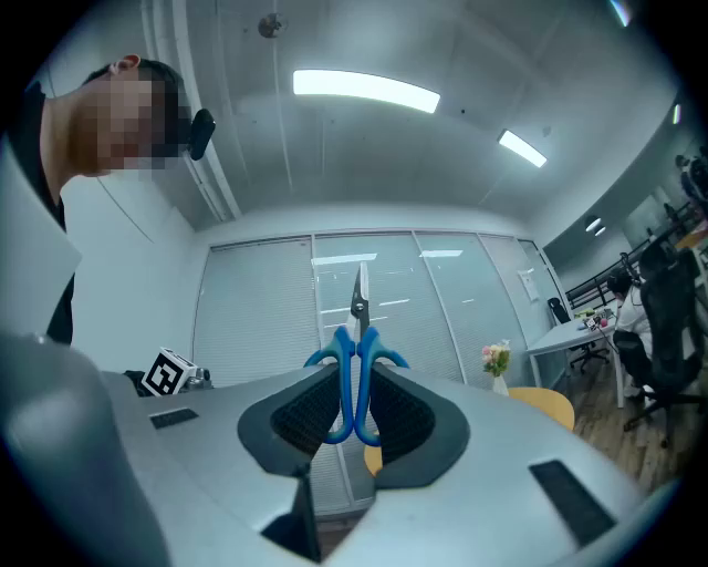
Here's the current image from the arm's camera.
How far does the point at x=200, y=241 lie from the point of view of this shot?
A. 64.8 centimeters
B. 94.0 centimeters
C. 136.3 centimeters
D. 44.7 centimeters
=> C
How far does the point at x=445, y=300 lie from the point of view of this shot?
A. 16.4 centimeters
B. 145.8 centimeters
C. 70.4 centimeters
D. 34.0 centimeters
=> B
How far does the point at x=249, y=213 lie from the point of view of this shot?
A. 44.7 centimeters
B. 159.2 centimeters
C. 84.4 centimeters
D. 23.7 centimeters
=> B
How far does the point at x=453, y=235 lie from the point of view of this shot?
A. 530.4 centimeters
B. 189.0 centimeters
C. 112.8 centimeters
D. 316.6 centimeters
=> B
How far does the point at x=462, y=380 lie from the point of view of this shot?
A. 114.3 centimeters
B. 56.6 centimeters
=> A
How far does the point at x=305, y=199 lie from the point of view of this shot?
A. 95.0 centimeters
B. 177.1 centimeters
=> B
